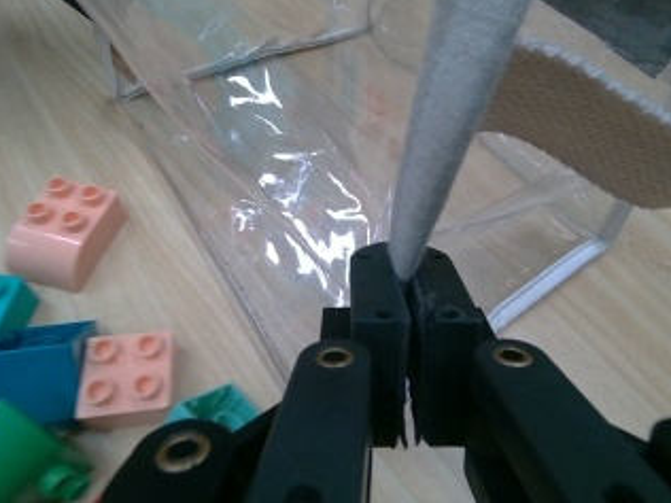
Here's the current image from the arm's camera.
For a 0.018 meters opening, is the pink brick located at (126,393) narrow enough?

no

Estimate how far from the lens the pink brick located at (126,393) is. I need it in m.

approx. 0.170 meters

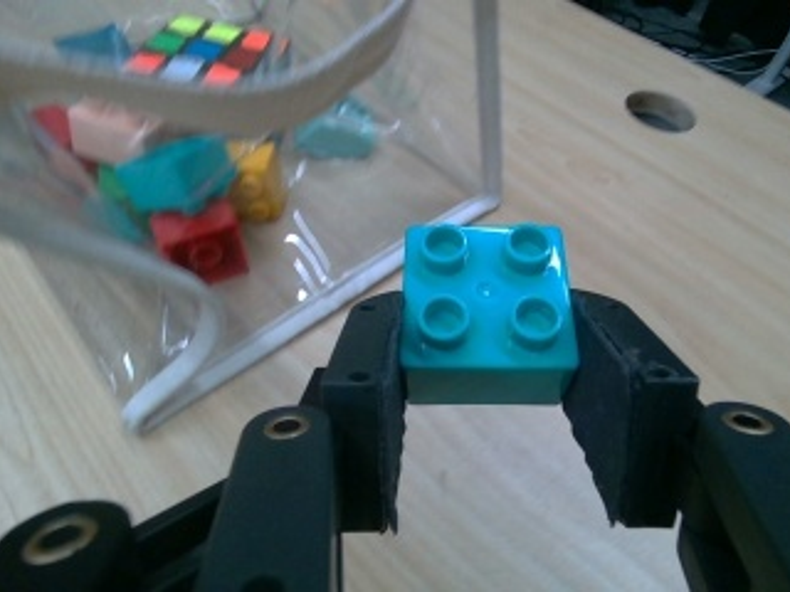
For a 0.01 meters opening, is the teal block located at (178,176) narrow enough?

no

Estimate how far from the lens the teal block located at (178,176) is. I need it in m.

approx. 0.208 meters

